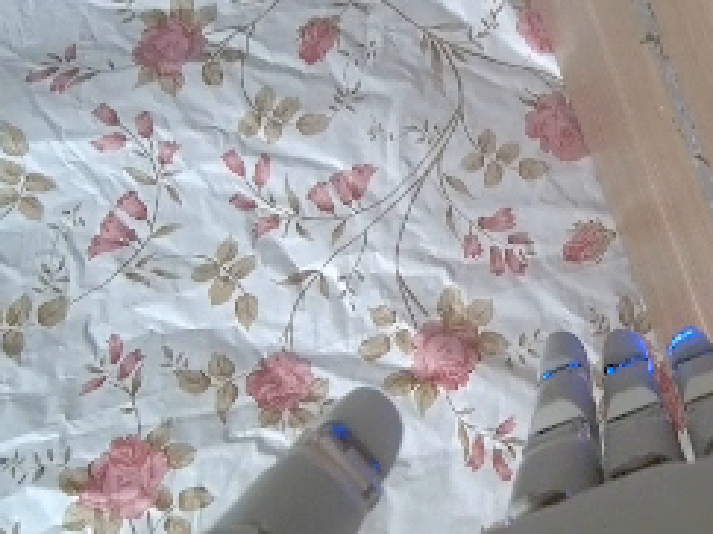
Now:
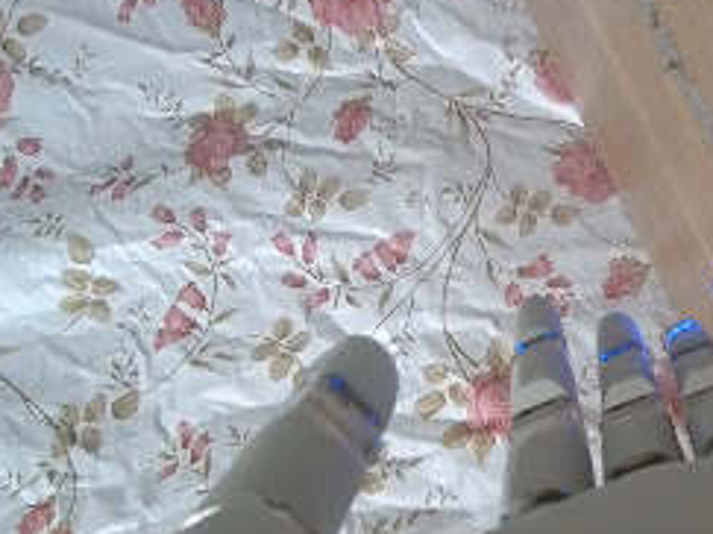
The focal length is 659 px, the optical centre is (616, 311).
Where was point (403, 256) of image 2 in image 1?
[360, 191]
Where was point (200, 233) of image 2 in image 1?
[146, 139]
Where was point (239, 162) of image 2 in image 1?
[193, 69]
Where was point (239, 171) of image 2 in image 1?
[192, 78]
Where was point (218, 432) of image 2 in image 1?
[151, 351]
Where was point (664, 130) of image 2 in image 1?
[637, 101]
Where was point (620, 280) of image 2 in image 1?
[583, 244]
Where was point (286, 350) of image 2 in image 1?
[228, 274]
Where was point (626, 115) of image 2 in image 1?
[603, 78]
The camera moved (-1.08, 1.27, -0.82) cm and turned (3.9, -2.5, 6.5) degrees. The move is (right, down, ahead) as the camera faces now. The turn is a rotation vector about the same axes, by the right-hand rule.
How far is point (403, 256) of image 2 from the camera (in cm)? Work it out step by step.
In image 1: (360, 191)
Lens distortion: small, but non-square pixels can throw off triangulation
Estimated depth ≈ 55.3 cm
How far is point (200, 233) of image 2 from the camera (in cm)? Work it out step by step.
In image 1: (146, 139)
Lens distortion: small, but non-square pixels can throw off triangulation
Estimated depth ≈ 55.1 cm
